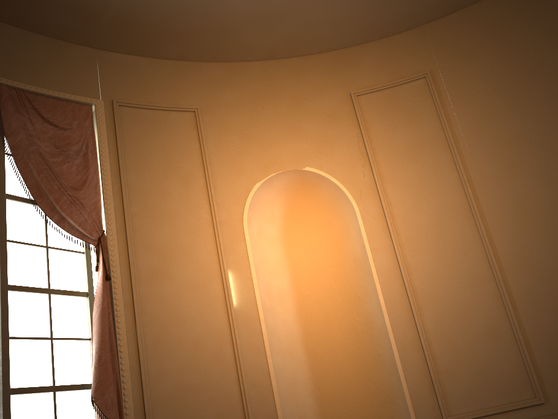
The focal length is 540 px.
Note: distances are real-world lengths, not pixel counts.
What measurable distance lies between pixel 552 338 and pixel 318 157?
2.26 m

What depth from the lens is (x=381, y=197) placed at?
4412 millimetres

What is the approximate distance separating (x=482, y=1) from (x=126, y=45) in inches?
120

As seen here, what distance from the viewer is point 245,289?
13.2 feet

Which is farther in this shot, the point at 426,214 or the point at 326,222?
the point at 326,222

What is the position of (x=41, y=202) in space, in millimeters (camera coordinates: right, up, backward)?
(-1565, 43, -3645)

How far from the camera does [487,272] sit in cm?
406

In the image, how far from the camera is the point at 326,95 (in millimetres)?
4835

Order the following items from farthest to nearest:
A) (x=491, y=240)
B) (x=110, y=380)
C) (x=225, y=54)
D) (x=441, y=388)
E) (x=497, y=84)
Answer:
(x=225, y=54) → (x=497, y=84) → (x=491, y=240) → (x=441, y=388) → (x=110, y=380)

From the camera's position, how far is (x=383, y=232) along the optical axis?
4322 millimetres

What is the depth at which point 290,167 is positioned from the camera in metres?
4.54

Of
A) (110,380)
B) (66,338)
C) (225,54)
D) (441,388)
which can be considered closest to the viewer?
(110,380)

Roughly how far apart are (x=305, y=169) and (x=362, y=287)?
1079 millimetres

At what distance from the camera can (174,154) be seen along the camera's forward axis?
433 cm

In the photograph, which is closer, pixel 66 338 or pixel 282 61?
pixel 66 338

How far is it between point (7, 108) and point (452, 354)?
11.7ft

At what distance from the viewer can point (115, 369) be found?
133 inches

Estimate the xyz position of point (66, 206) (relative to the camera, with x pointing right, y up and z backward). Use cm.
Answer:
(-142, 2, -367)

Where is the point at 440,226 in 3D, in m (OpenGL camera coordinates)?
(1.28, -0.13, -4.27)

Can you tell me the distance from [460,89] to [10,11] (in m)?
3.52

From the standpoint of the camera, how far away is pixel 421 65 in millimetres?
4794

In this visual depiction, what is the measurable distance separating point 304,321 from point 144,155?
1.84 metres

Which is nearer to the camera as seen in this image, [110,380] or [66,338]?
[110,380]
